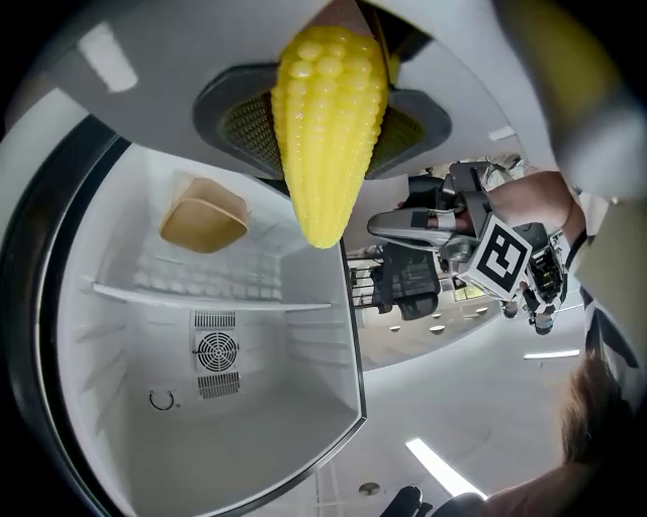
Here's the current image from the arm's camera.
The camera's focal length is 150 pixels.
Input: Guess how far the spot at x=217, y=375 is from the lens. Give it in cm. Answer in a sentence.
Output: It's about 23.1 cm away.
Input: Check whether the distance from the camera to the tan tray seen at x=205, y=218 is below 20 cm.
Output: no
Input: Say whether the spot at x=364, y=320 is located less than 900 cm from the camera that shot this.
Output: yes
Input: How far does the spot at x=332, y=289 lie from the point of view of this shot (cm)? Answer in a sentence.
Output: It's roughly 32.6 cm from the lens.
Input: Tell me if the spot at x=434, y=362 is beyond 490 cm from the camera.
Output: no
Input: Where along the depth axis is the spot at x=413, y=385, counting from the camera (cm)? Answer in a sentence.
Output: I'd say 219.1 cm.
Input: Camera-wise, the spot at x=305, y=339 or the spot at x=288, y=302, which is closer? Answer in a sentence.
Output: The spot at x=305, y=339 is in front.
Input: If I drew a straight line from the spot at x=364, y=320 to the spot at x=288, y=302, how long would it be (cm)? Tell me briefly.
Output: Somewhere around 421.1 cm.
